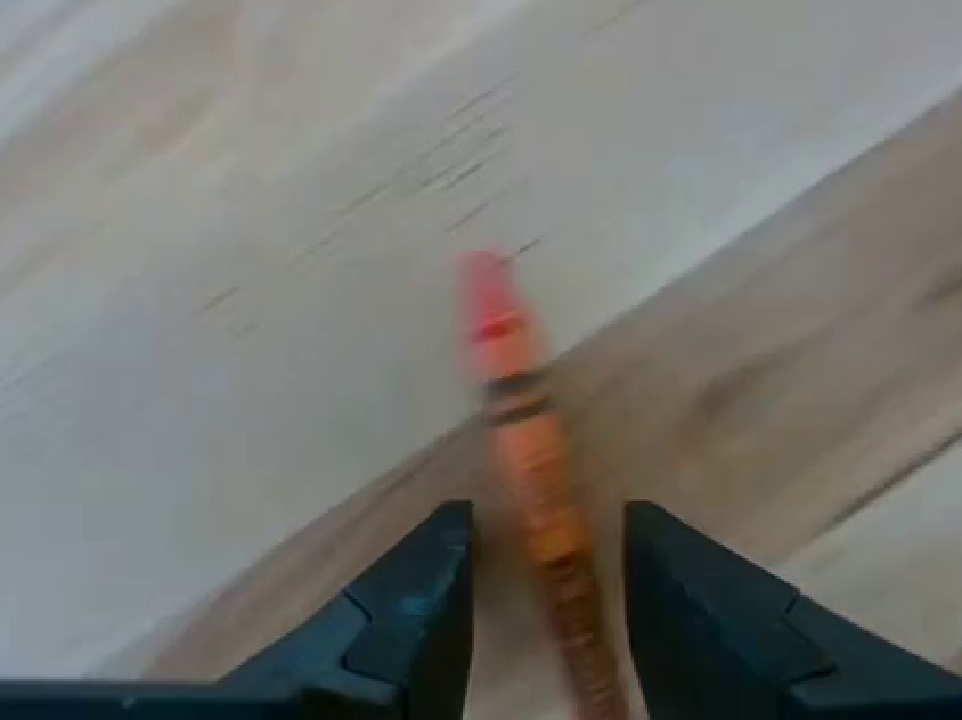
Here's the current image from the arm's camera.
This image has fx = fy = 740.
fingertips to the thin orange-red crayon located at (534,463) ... 1.3 cm
